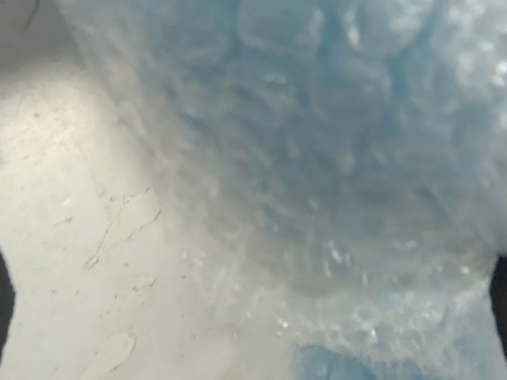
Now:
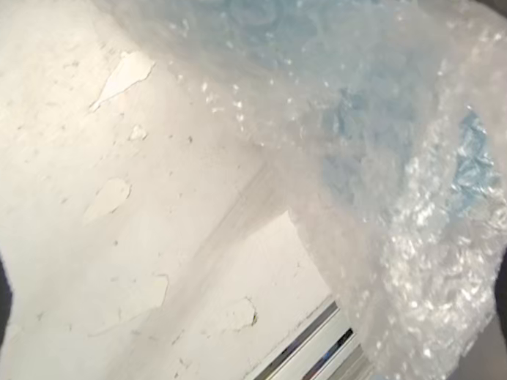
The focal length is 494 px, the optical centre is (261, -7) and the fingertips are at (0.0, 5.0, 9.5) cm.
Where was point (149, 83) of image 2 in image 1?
[158, 224]
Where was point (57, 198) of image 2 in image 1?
[47, 368]
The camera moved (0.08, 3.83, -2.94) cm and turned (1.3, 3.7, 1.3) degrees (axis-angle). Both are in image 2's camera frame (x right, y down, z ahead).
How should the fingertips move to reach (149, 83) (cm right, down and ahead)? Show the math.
In image 1: (158, 224)
Lens distortion: small
With the camera's turn undone = (158, 224) rotated by (-1.3, -3.7, -1.3) degrees = (128, 244)
Shift in y = 244 - 83 = 161 px
Pixels from centre = 244 - (-7) = 251 px
Depth = (focal length · move down - pixels from centre · move ahead) / shift = (494 · 3.83 - 251 · (-2.94)) / 161 = (1892.02 - (-737.94)) / 161 = 2629.96 / 161 = 16.3 cm
Right of the camera ≈ -3.7 cm
Down from the camera ≈ 2.8 cm
Offset = (right, down, depth) - fingertips = (-3.7, 2.8, 16.3) - (0.0, 5.0, 9.5) = (-3.7, -2.2, 6.8) cm
Between the fingers? no
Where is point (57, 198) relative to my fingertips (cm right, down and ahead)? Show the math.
In image 1: (47, 368)
Lens distortion: small
With the camera's turn undone = (47, 368) rotated by (-1.3, -3.7, -1.3) degrees = (13, 403)
Shift in y = 403 - 198 = 205 px
Pixels from centre = 403 - (-7) = 410 px
Depth = (focal length · move down - pixels from centre · move ahead) / shift = (494 · 3.83 - 410 · (-2.94)) / 205 = (1892.02 - (-1205.4)) / 205 = 3097.42 / 205 = 15.1 cm
Right of the camera ≈ -6.2 cm
Down from the camera ≈ 5.9 cm
Offset = (right, down, depth) - fingertips = (-6.2, 5.9, 15.1) - (0.0, 5.0, 9.5) = (-6.2, 0.9, 5.6) cm
Between the fingers? no
